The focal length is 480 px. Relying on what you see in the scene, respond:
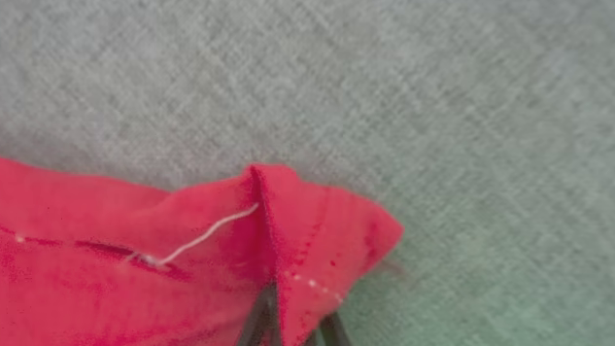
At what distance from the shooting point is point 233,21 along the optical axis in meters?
0.097

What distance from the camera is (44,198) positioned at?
9.1cm

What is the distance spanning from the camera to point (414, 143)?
9.5cm

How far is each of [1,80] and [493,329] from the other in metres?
0.109

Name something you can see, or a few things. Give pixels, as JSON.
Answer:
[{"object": "loose white thread", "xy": [230, 218]}]

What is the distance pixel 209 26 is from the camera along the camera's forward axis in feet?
0.316

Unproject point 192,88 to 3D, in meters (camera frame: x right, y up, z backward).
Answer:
(-0.023, 0.016, -0.095)

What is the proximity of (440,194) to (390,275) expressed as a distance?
1.8cm

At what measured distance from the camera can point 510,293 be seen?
0.093m

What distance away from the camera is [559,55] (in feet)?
0.321

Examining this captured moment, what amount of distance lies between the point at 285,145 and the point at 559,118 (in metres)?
0.053

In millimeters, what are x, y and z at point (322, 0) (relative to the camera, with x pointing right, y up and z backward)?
(3, 33, -97)

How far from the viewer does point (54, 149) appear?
9.4 cm

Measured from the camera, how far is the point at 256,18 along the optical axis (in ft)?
0.317

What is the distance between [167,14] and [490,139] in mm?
67
